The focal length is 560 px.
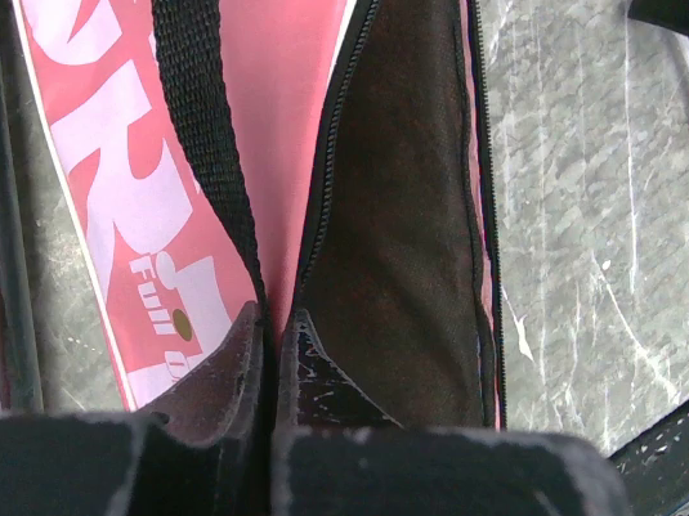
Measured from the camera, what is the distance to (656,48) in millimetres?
419

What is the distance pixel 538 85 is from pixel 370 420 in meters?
0.364

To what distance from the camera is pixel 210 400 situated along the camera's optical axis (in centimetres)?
8.2

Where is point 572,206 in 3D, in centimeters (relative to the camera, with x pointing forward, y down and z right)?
(40.5, -3.7, 16.0)

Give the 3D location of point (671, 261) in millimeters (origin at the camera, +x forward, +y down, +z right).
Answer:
(438, 3, 247)

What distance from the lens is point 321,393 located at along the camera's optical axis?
87 mm

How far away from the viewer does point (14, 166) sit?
0.931ft

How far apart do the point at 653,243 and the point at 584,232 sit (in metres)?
0.064

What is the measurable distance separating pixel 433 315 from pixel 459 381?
0.029 m

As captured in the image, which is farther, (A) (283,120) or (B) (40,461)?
(A) (283,120)

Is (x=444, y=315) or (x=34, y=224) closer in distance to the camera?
(x=444, y=315)

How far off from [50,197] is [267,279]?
21.9 cm

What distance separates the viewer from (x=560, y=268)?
405 millimetres

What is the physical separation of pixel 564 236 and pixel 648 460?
19.3cm

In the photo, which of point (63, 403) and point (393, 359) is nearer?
point (393, 359)

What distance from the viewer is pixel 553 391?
0.411 meters

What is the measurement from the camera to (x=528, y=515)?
3.2 cm

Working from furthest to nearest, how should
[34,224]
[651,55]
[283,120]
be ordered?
[651,55] > [34,224] > [283,120]

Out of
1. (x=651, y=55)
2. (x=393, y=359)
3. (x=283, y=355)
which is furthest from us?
(x=651, y=55)

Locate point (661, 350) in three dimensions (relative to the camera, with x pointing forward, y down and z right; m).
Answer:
(0.441, 0.071, 0.241)

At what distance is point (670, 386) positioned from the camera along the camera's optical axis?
0.446 meters

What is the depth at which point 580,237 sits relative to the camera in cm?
40.8
